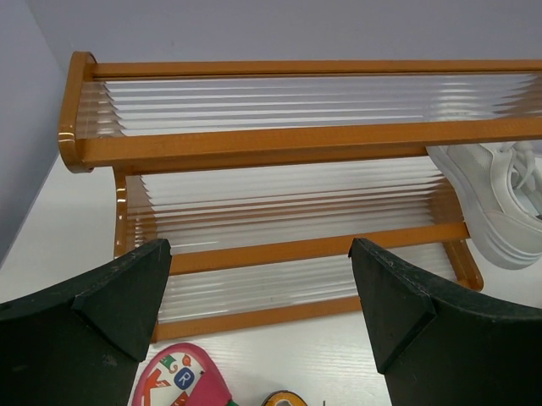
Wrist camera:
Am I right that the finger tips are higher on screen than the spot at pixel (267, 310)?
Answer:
yes
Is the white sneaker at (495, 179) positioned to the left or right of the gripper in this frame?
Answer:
right
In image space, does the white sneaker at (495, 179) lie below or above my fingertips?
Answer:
above
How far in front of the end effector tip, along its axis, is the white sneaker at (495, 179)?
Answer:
around 159 millimetres
